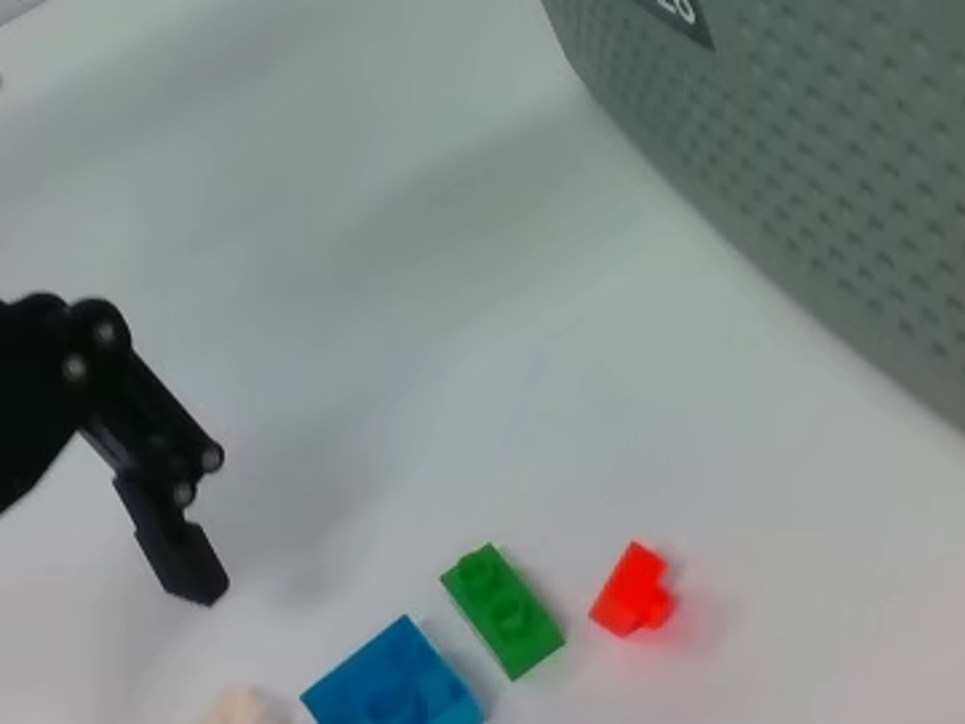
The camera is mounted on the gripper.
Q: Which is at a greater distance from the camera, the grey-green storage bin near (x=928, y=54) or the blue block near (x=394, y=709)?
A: The blue block.
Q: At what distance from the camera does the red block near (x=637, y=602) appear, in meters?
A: ~0.365 m.
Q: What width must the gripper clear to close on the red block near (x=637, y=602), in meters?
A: ~0.015 m.
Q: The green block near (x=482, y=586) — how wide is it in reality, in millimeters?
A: ~15 mm.
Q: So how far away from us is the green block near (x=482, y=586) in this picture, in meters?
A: ~0.386 m.
